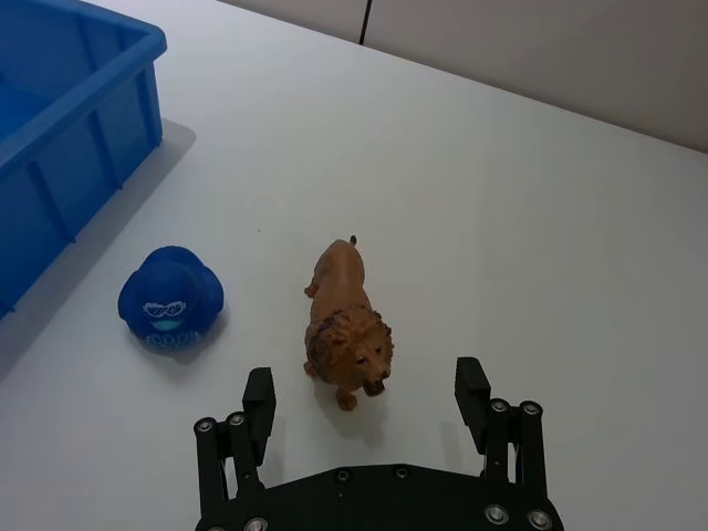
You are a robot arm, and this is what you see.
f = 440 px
the small round blue toy located at (170, 301) broader than 0.71 in
Options: No | Yes
Yes
Which is nearer in depth, the small round blue toy located at (170, 301) or the lion located at (347, 336)?
Options: the lion | the small round blue toy
the lion
